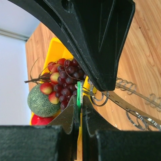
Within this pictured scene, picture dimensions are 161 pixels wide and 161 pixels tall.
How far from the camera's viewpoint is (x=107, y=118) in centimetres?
38.7

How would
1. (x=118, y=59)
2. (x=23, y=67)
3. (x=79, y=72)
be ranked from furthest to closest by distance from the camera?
1. (x=23, y=67)
2. (x=79, y=72)
3. (x=118, y=59)

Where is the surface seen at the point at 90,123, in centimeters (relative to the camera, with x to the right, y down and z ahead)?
(0.6, 2.4, 8.2)

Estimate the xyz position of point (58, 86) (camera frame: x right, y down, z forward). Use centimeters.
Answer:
(-6.1, 1.8, 39.9)

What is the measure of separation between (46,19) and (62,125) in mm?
85

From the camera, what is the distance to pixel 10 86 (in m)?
0.76

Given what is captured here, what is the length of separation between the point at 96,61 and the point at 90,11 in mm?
37

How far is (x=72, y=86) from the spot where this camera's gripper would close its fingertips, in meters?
0.23

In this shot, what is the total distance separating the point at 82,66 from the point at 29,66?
75.3cm

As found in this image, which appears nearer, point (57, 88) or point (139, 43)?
point (139, 43)

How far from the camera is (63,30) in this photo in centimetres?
11.6

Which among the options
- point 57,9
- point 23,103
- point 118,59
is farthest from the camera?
point 23,103

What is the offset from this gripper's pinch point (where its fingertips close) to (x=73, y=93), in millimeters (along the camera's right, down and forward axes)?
(-18, 15, 230)

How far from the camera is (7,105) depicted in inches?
27.80

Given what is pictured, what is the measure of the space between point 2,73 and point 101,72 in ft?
2.50

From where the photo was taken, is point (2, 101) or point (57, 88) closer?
point (57, 88)

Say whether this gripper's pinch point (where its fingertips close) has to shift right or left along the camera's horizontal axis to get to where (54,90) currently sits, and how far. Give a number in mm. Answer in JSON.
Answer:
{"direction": "left", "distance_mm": 78}

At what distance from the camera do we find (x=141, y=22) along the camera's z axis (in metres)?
0.34

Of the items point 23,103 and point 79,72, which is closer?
point 79,72

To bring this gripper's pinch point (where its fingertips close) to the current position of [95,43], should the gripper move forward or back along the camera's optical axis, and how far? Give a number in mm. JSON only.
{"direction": "back", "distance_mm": 34}

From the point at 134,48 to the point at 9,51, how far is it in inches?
28.62

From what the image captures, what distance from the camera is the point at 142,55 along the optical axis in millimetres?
328

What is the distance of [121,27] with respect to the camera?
130 millimetres

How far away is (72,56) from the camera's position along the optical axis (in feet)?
1.71

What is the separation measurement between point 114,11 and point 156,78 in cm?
22.6

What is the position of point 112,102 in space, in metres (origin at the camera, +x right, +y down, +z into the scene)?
(0.083, 0.058, 0.379)

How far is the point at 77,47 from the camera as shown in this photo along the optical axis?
12.1 cm
